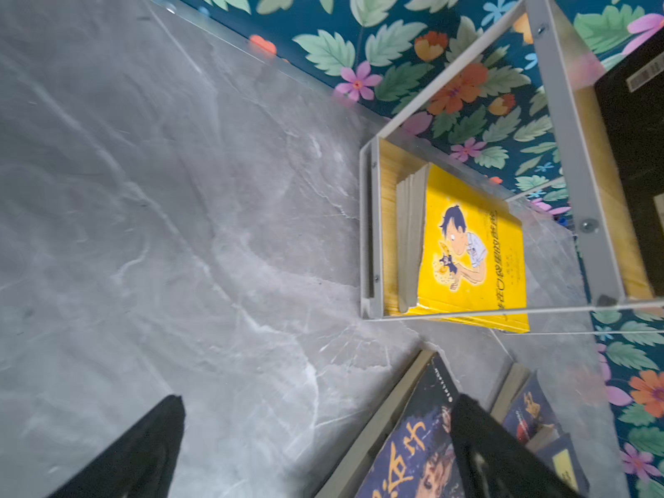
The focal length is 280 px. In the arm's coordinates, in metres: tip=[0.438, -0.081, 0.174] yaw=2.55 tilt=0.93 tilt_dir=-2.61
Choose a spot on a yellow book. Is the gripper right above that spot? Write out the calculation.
Yellow book: at (461, 270)
Going straight down, the gripper lands at: (215, 383)
Gap right in the image ≈ 0.239 m
Gap up in the image ≈ 0.103 m
Image right, in the arm's axes = (cos(yaw), sin(yaw)) = (cos(2.55), sin(2.55)) = (-0.830, 0.558)
Image up, in the arm's axes = (-sin(yaw), cos(yaw)) = (-0.558, -0.830)
Move = gap right × image right + gap up × image up = 0.239 × (-0.830, 0.558) + 0.103 × (-0.558, -0.830) = (-0.256, 0.048) m
Target = tip + move = (0.438, -0.081) + (-0.256, 0.048) = (0.182, -0.033) m
Distance to move = √((-0.256)² + 0.048²) = 0.260 m
Lined up (within 0.02 m)? 0.260 ≥ 0.02, so no
